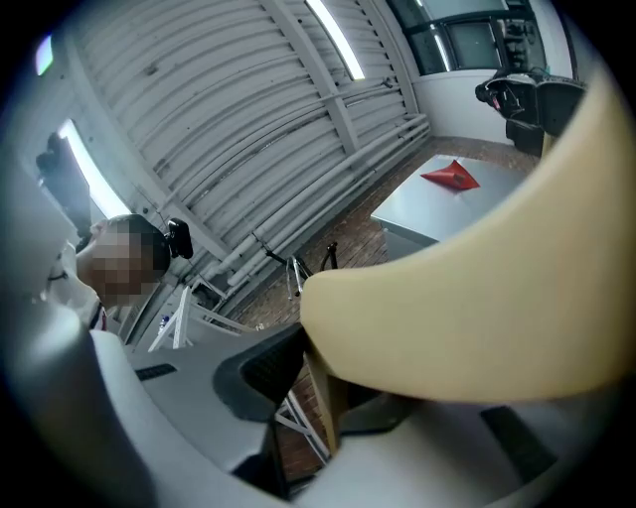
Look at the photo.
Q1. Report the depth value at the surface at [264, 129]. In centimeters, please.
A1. Looks like 124.8 cm.

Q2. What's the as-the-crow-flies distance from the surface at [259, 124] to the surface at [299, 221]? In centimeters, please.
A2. It's about 112.1 cm.

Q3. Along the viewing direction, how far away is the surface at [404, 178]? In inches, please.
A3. Approximately 62.2 in.

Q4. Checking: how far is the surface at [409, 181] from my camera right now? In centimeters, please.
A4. Roughly 45.2 cm from the viewpoint.

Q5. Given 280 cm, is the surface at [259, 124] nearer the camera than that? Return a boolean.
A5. True

